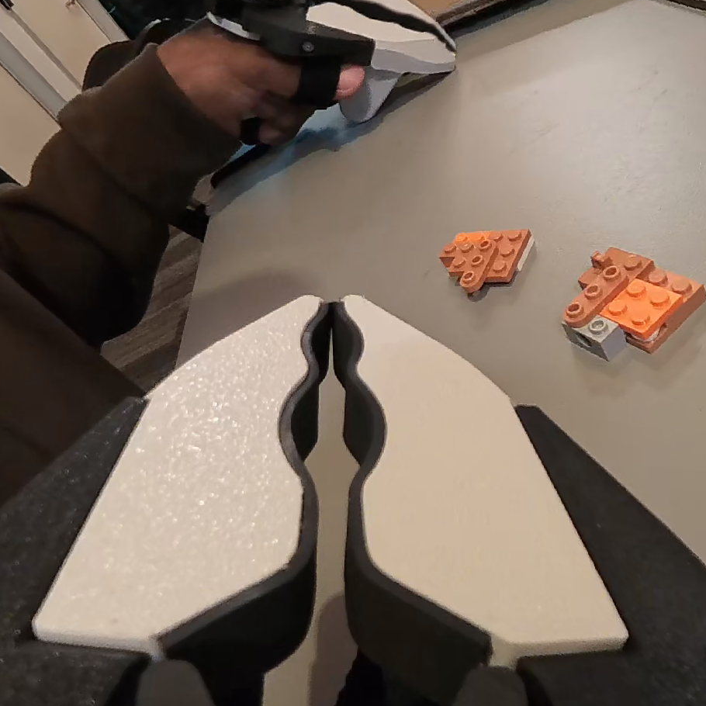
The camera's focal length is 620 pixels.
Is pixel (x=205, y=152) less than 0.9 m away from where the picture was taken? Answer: Yes.
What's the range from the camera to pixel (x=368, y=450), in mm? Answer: 100 mm.
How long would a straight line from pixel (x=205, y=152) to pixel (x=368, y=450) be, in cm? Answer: 34.8 cm.
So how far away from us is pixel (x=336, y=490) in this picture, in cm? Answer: 21.7 cm.
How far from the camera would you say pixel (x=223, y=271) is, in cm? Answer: 37.3 cm.
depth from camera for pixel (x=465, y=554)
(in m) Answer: 0.074 m.
